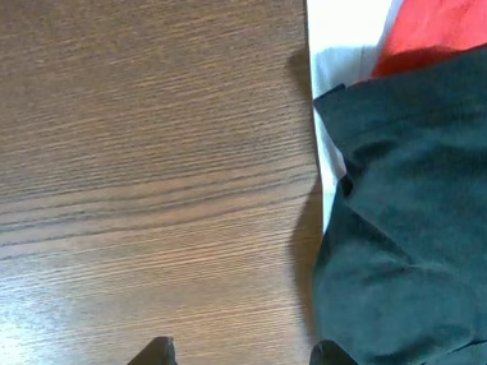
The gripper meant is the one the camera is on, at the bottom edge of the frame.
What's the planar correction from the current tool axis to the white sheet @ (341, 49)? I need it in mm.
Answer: It's 48 millimetres to the right and 58 millimetres up in the gripper's frame.
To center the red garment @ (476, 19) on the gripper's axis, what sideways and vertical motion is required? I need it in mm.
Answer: The in-plane displacement from the gripper axis to the red garment @ (476, 19) amounts to 106 millimetres to the right and 71 millimetres up.
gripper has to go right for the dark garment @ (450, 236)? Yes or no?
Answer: Yes
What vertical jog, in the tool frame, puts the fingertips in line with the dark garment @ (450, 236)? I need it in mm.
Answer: You'd move 27 millimetres down.
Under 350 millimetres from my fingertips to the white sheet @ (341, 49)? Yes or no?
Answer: Yes
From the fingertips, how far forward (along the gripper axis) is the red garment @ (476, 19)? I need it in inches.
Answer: Approximately 5.3 inches.
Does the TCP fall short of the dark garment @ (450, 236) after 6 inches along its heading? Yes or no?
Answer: No
